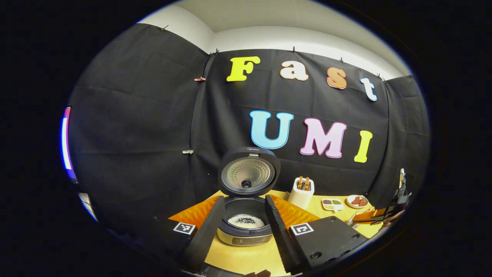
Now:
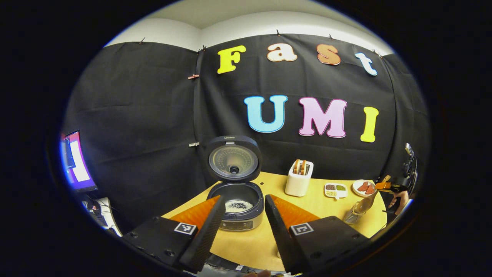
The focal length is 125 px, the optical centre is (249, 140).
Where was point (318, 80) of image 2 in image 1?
[324, 103]
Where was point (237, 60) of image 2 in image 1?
[249, 71]
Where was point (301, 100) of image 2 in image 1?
[306, 120]
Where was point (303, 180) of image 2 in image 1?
[306, 195]
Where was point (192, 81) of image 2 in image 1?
[198, 84]
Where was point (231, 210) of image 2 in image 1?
[239, 225]
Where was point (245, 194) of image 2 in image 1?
[254, 210]
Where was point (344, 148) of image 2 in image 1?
[339, 167]
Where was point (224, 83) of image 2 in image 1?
[231, 92]
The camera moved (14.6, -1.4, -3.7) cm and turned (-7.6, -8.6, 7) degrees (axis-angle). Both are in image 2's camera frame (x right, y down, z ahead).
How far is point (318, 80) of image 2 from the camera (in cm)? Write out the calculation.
In image 1: (324, 103)
Lens distortion: too large to triangulate
Depth by eye: about 68.0 cm
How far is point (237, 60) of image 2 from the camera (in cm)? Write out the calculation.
In image 1: (249, 71)
Lens distortion: too large to triangulate
Depth by eye: about 86.6 cm
